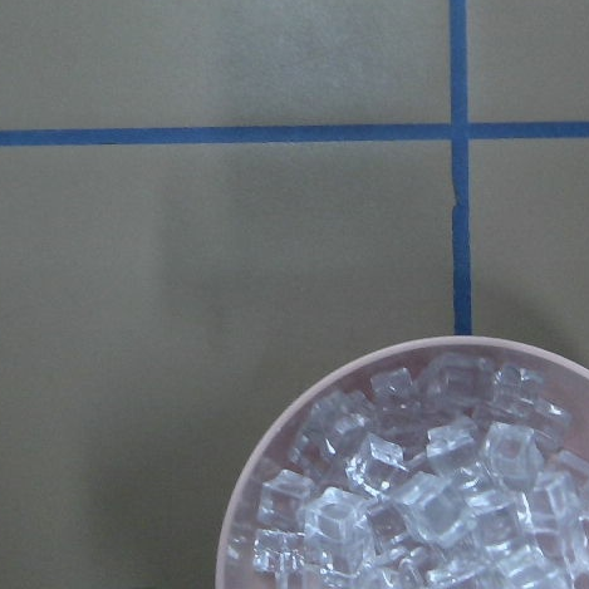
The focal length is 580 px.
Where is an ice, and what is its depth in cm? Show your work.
Position in the image: (284, 495)
Opposite edges: (274, 528), (293, 472)
Size in the image = sqrt((293 - 274)^2 + (528 - 472)^2) = 59 px
Actual size ≈ 2.7 cm
Depth = focal length * actual size / size in the image = 580 * 2.7 / 59 = 26.5 cm
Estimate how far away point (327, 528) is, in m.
0.273
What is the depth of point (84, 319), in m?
0.348
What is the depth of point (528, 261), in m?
0.339
